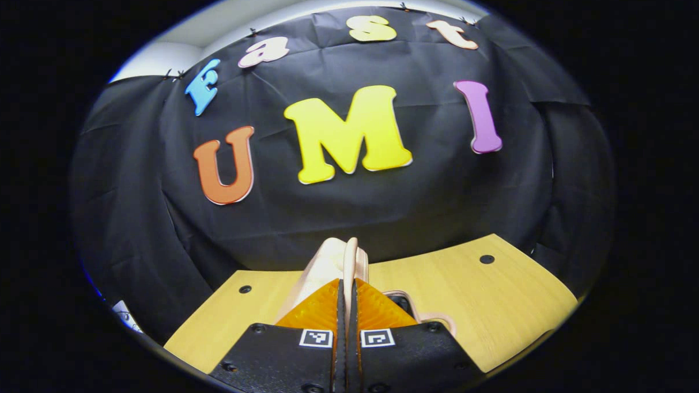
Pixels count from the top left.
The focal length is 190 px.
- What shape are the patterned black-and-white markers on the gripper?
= Roughly square
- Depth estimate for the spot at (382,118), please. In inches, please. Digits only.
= 19.2
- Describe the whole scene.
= A fisheye view looks over a black gripper with orange inner parts toward a light wooden table, with a pinkish object at the fingertips. Behind the table hangs a black cloth decorated with colourful letters. The corners of the picture are dark around the rounded view.
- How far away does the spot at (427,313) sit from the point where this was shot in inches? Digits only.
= 11.4
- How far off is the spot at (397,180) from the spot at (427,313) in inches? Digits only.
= 16.0
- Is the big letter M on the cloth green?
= No, it's yellow.
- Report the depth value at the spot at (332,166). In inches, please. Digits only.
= 20.6
